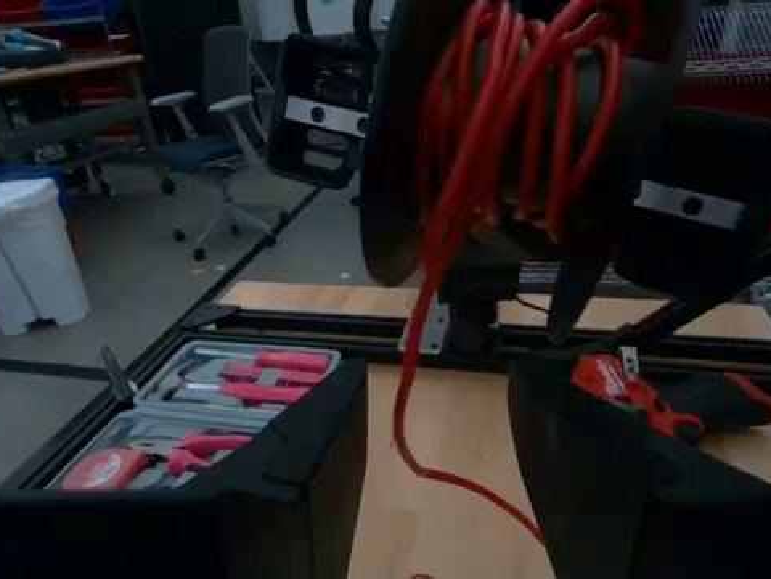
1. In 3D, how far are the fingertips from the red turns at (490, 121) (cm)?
5.6
